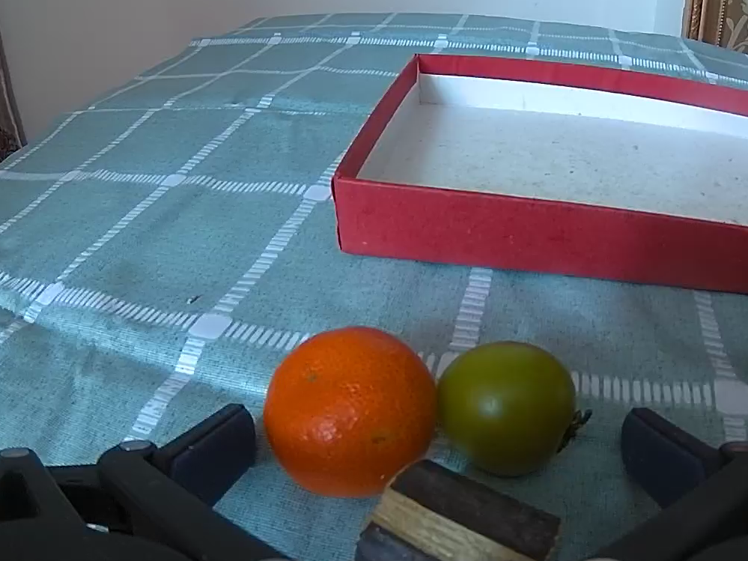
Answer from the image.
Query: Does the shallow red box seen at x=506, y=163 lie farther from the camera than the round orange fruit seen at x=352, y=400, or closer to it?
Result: farther
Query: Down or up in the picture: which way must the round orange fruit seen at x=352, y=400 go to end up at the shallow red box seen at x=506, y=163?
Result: up
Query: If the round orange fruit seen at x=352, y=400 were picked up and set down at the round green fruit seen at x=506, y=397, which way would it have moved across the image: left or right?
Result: right
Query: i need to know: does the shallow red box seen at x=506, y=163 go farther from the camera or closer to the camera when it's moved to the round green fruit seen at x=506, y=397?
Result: closer
